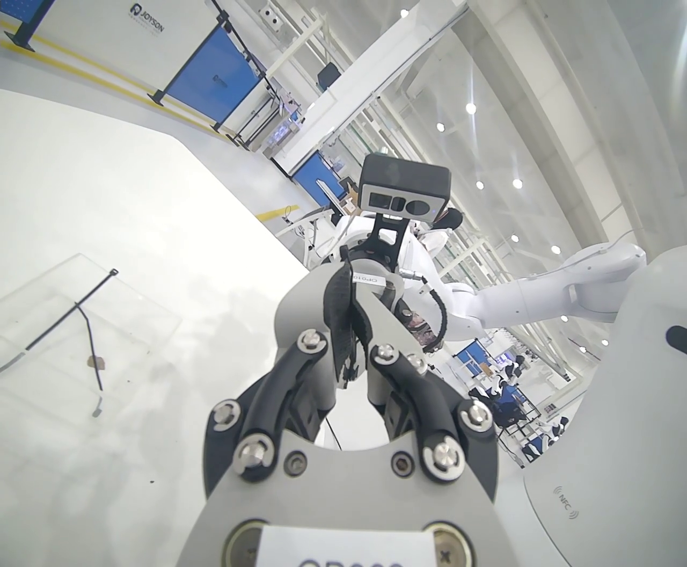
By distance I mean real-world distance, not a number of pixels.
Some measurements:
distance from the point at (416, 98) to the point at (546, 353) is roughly 5.73 m
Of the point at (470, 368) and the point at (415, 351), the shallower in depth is the point at (415, 351).
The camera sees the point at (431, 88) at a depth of 4.35 m.
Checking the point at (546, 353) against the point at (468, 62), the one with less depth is the point at (468, 62).
